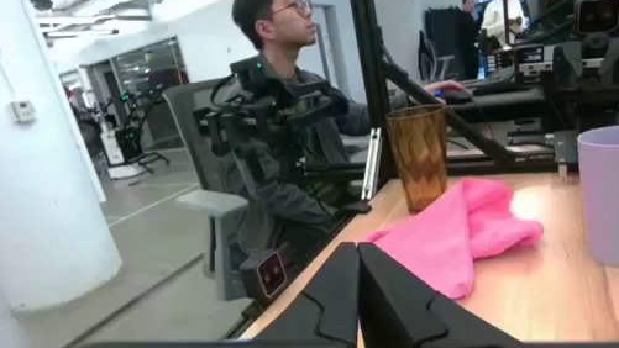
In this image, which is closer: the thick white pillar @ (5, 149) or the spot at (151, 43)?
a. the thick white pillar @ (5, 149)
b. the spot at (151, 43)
a.
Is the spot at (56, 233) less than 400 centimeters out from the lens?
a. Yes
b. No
a.
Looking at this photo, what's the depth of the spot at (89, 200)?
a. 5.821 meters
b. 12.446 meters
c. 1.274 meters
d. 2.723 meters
d.
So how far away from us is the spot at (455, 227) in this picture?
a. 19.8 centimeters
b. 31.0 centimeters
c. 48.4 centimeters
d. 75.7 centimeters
c.
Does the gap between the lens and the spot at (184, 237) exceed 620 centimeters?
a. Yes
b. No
b.
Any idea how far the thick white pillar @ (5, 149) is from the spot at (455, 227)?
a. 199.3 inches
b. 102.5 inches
b.
